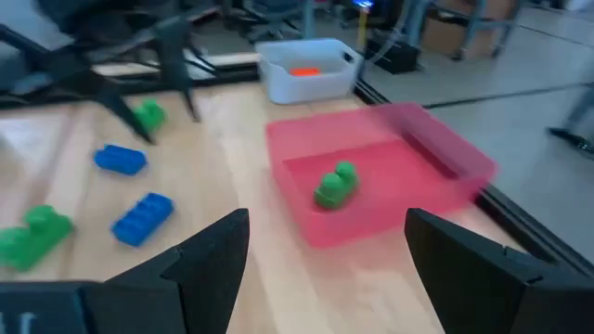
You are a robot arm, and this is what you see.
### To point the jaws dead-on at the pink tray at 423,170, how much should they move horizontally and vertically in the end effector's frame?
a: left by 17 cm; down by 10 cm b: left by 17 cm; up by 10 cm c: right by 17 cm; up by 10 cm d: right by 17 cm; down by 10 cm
d: right by 17 cm; down by 10 cm

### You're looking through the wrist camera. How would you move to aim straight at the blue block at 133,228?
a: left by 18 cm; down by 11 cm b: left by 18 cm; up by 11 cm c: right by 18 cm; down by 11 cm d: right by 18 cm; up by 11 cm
a: left by 18 cm; down by 11 cm

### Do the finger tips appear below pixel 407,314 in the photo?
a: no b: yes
a: no

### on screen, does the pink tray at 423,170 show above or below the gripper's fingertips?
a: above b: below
a: above

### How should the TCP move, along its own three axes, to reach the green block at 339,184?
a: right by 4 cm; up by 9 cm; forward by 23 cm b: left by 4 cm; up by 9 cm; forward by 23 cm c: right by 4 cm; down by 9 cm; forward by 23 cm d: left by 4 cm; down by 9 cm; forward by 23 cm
c: right by 4 cm; down by 9 cm; forward by 23 cm

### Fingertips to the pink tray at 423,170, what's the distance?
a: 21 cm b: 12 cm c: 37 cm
c: 37 cm

